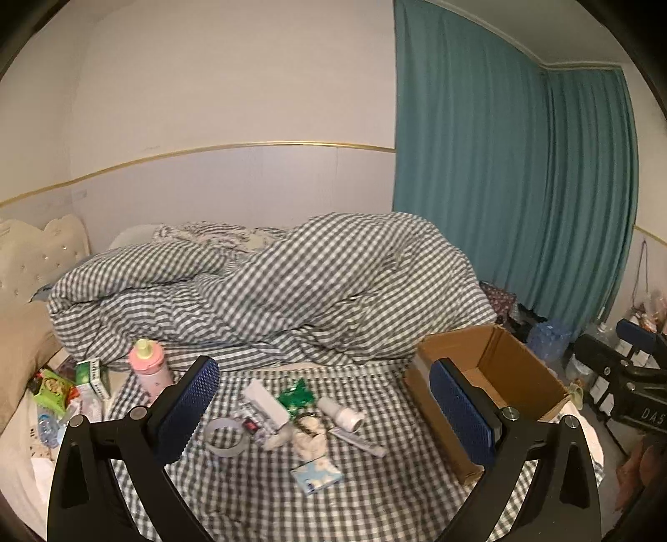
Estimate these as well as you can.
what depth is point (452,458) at about 32.6cm
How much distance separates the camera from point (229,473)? about 33.2cm
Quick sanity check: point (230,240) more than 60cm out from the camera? yes
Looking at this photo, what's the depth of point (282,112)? about 106.9cm
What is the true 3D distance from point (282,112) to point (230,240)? about 79.4cm
